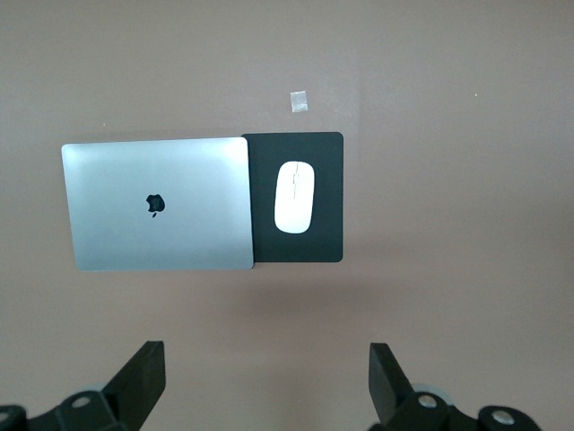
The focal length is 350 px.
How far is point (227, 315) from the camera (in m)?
0.593
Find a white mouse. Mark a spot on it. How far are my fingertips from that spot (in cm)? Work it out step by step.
Where the fingertips would meet: at (267, 350), depth ≈ 16.4 cm
White mouse: at (296, 179), depth ≈ 54.2 cm
Forward = object depth - fingertip depth = 54.2 - 16.4 = 37.8 cm
Right of the fingertips ≈ 2.1 cm
Down from the fingertips ≈ -12.5 cm
Straight-line distance = √(forward² + right² + down²) = √(37.8² + 2.1² + (-12.5)²) = 39.9 cm
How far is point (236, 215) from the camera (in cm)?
55.2
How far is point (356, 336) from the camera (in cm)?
58.5
